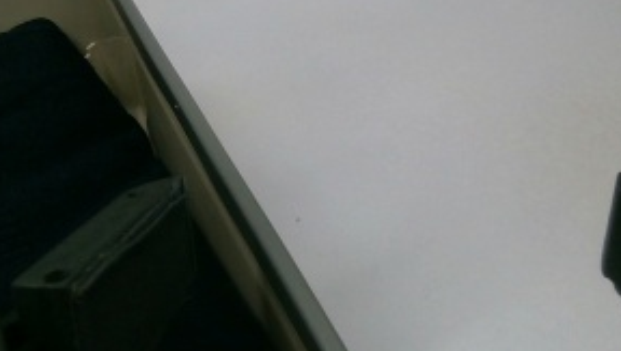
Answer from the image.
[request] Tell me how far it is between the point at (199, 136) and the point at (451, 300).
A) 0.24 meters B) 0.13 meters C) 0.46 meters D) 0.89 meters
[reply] B)
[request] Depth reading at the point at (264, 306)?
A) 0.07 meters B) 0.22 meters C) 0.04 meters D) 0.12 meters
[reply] D)
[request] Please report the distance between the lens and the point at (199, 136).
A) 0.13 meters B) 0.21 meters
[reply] A)
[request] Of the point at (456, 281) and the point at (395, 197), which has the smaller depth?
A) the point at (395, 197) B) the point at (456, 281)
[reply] B)
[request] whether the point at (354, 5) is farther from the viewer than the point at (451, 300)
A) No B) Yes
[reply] B)
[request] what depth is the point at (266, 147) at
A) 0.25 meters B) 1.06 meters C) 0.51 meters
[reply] A)
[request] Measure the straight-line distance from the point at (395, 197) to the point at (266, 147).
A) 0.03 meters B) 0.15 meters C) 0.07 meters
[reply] C)
